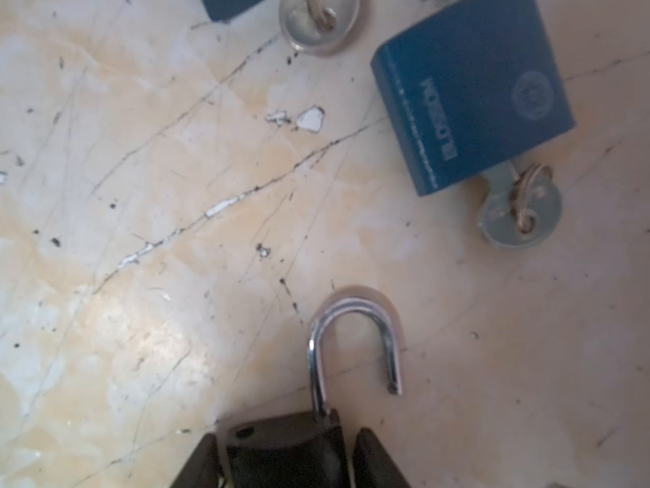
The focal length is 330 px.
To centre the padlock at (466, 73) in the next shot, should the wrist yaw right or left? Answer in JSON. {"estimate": "right"}
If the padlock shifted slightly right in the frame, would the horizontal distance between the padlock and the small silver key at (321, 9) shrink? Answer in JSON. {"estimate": "no"}
